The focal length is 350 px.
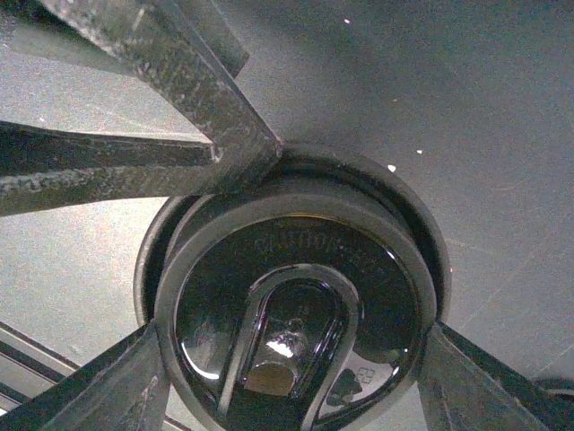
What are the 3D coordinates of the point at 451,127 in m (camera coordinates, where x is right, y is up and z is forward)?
(0.091, 0.049, 0.190)

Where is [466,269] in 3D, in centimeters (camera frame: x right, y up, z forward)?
(11.3, -3.3, 21.4)

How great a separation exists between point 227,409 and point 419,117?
16.7 cm

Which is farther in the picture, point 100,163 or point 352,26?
point 352,26

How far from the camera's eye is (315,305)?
86 mm

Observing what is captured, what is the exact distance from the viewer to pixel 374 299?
8.4cm

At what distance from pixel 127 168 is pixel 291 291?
0.150 feet

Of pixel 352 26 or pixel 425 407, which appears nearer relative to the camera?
pixel 425 407

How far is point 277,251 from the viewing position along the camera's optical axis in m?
0.081

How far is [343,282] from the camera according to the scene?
82mm

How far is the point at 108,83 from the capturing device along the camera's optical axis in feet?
0.592

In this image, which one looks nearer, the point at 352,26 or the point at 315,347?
the point at 315,347

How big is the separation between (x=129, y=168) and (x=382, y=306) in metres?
0.065

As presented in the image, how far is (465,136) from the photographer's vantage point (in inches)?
7.52

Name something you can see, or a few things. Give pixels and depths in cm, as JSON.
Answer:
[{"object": "black lid", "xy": [296, 305], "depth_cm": 8.6}]

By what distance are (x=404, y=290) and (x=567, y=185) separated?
0.182 metres

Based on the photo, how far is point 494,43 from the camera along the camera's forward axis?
0.583ft

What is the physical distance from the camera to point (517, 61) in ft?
0.592
